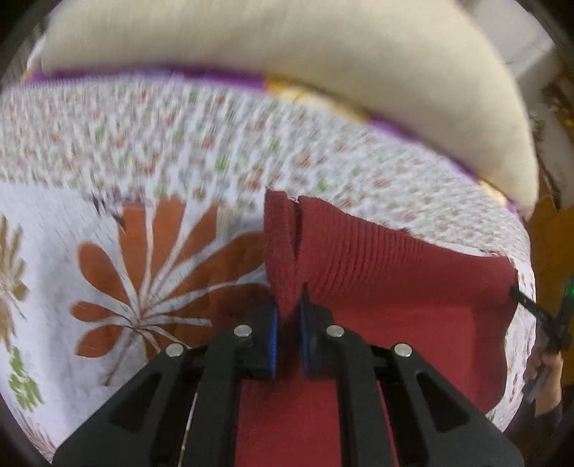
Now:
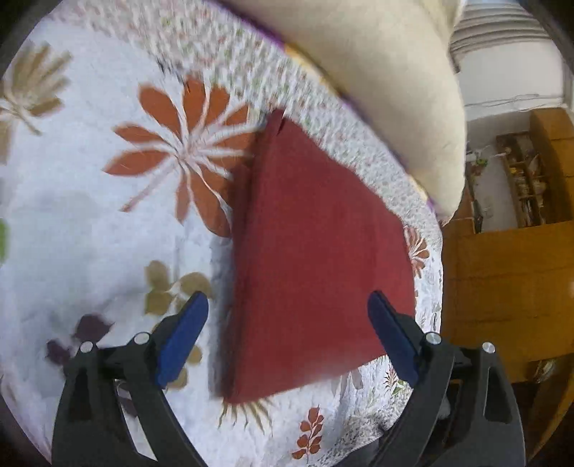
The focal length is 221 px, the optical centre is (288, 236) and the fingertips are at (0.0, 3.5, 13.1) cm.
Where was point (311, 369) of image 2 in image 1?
out of view
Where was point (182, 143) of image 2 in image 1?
[131, 308]
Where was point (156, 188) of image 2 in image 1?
[122, 363]
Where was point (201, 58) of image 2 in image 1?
[141, 164]
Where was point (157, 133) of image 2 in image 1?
[104, 305]
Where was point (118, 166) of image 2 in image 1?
[84, 348]
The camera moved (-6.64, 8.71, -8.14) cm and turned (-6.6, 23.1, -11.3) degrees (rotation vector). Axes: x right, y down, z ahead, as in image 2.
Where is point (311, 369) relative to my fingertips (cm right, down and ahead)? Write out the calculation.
Same point in image 1: out of view, so can't triangulate
Estimated depth ≈ 21.7 cm
Right of the camera ≈ 2.6 cm
Down from the camera ≈ 15.1 cm
Offset = (right, down, depth) - fingertips = (2.6, 15.1, 21.7) - (0.0, 3.5, 13.1) = (2.6, 11.6, 8.6) cm
Would closing now pinch that exact spot? no
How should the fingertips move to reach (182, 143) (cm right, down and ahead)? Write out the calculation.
Same point in image 1: (131, 308)
Lens distortion: too large to triangulate
Estimated depth ≈ 15.1 cm
Right of the camera ≈ -8.6 cm
Down from the camera ≈ -7.5 cm
Offset = (right, down, depth) - fingertips = (-8.6, -7.5, 15.1) - (0.0, 3.5, 13.1) = (-8.6, -11.0, 2.0) cm
Would closing now pinch that exact spot? no
